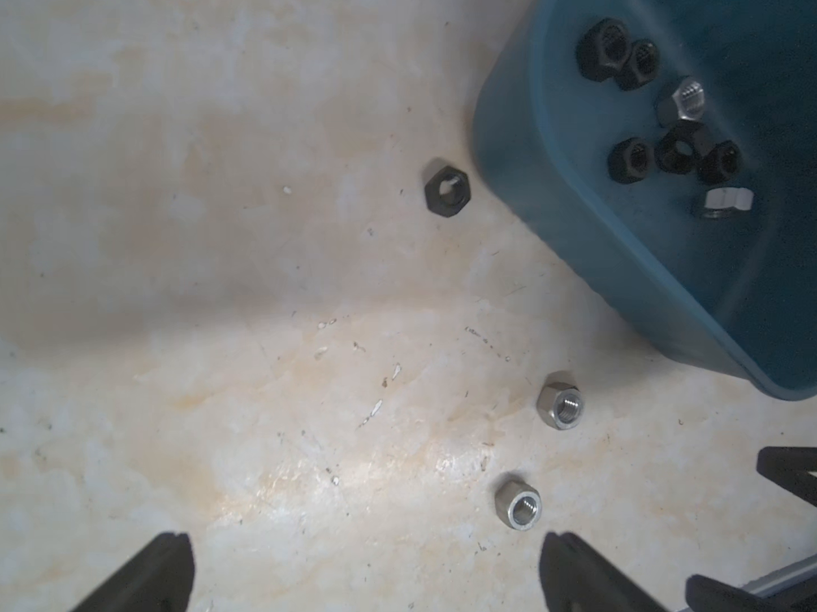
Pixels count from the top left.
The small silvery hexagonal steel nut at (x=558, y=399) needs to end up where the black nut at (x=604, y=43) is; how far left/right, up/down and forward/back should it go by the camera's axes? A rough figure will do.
Right: 2 cm, then up: 19 cm, then back: 1 cm
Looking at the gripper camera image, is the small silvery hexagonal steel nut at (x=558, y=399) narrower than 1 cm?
No
